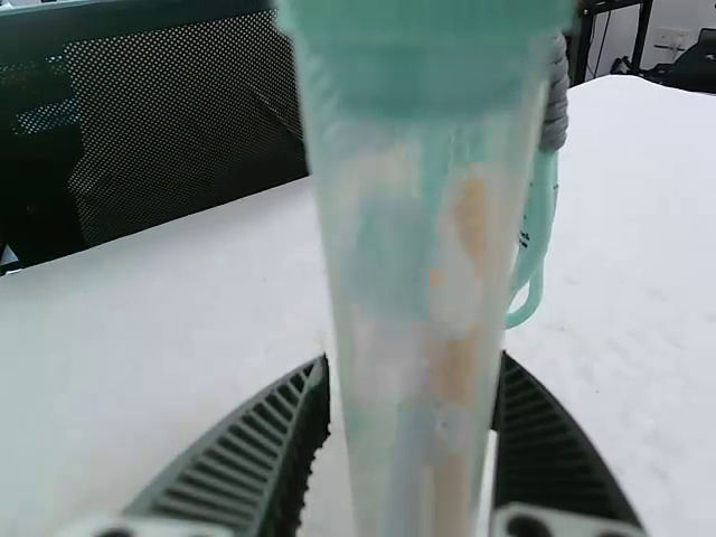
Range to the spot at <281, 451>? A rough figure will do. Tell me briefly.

Its depth is about 95 mm.

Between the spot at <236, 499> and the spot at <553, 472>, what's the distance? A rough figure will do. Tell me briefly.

It comes to 53 mm.

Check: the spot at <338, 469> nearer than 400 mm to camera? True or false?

True.

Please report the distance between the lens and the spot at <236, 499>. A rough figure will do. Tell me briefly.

85 mm or so.

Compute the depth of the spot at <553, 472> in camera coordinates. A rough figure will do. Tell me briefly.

It's roughly 86 mm from the lens.

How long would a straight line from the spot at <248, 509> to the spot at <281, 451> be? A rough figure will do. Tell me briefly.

Somewhere around 14 mm.

